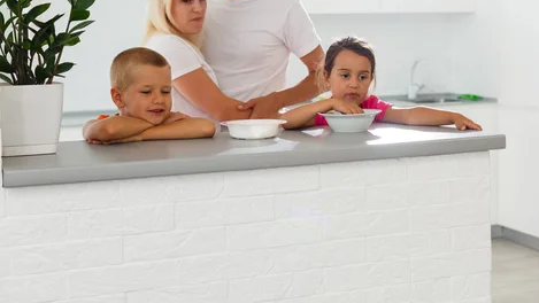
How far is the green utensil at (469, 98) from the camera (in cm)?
577.1
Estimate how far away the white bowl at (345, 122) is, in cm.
275.6
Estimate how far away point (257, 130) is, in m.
2.603
